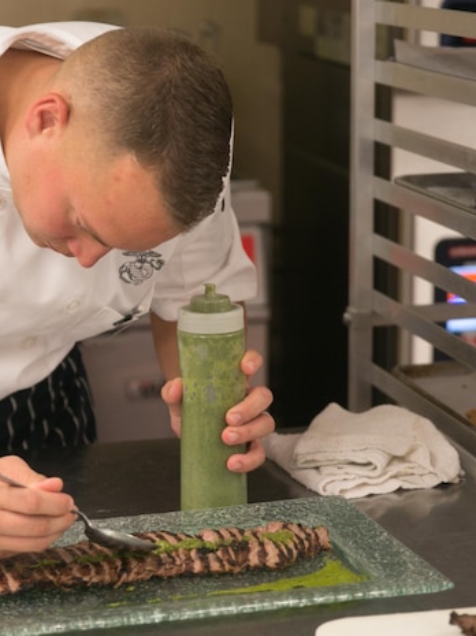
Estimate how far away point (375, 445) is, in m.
1.66
